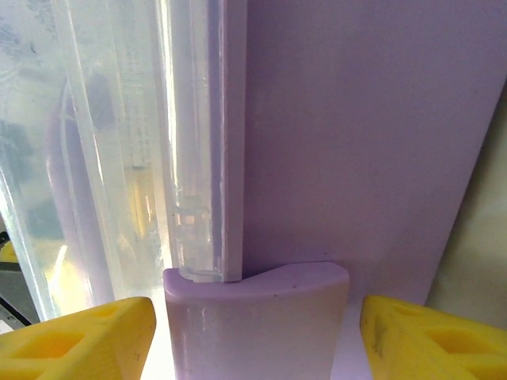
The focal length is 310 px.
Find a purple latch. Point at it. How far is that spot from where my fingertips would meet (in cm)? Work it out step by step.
Where the fingertips would meet: at (255, 310), depth ≈ 9.3 cm
Purple latch: at (253, 317), depth ≈ 8.1 cm
Forward = object depth - fingertip depth = 8.1 - 9.3 = -1.2 cm
Right of the fingertips ≈ -0.1 cm
Down from the fingertips ≈ -0.3 cm
Straight-line distance = sqrt(forward^2 + right^2 + down^2) = sqrt((-1.2)^2 + (-0.1)^2 + (-0.3)^2) = 1.2 cm
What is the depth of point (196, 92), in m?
0.070
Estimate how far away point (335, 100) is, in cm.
7.4
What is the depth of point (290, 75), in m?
0.071
